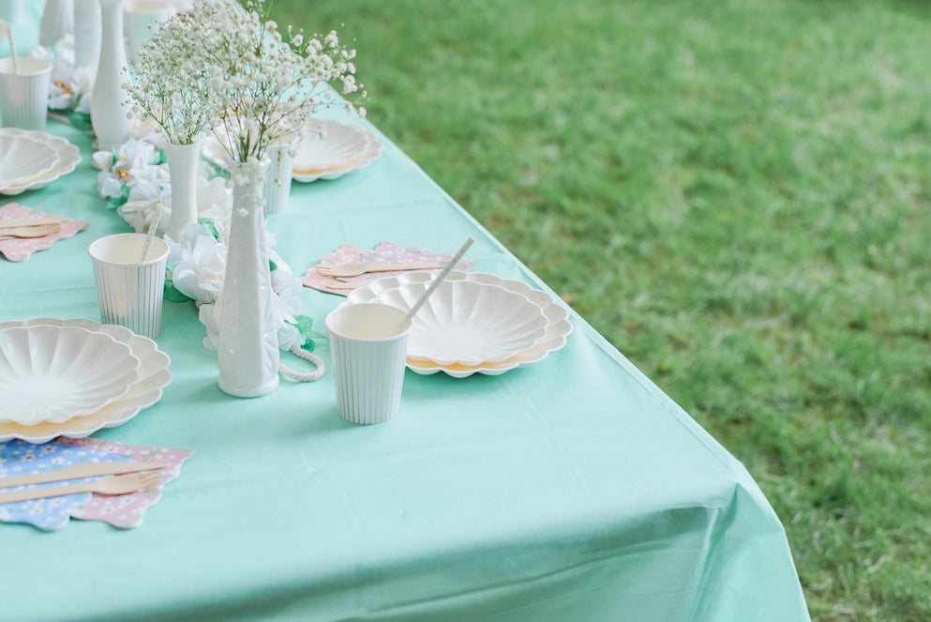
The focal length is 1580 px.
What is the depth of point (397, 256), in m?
1.735
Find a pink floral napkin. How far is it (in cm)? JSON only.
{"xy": [374, 257], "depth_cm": 173.0}
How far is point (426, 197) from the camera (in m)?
1.905
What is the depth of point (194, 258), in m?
1.580
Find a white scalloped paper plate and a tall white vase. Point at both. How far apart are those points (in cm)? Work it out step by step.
White scalloped paper plate: at (497, 368), depth ≈ 149.2 cm
Tall white vase: at (247, 294), depth ≈ 141.9 cm
Difference across the image ≈ 23.7 cm
Depth difference = 149.2 - 141.9 = 7.3 cm
Total distance = √(difference across the image² + depth difference²) = √(23.7² + 7.3²) = 24.8 cm
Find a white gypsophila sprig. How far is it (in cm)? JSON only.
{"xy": [172, 83], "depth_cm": 146.2}
